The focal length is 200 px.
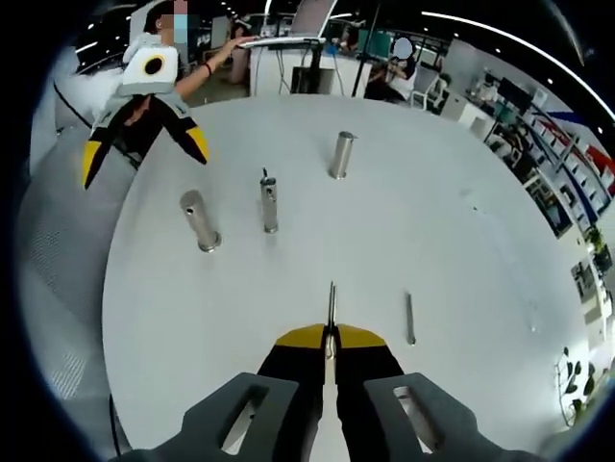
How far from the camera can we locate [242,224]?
208 millimetres

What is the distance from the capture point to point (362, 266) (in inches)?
7.95

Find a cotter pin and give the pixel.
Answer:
(332,306)

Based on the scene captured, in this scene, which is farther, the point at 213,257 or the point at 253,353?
the point at 213,257

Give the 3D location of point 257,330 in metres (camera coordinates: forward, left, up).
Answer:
(0.151, 0.053, -0.080)

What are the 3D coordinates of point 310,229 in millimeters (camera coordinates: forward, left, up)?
(218, 10, 6)

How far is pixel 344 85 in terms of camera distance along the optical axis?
162.7cm

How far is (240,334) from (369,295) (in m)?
0.123

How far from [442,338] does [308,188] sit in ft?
0.778

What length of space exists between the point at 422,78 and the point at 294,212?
2.764 m

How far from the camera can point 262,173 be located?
0.259 m

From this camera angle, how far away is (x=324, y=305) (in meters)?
0.173

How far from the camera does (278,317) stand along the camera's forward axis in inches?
6.35

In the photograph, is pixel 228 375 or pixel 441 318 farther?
pixel 441 318

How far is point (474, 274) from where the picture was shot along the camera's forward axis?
8.53 inches

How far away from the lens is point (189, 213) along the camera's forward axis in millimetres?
135

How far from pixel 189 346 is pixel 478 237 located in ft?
1.322

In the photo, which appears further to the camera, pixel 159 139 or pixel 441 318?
pixel 159 139
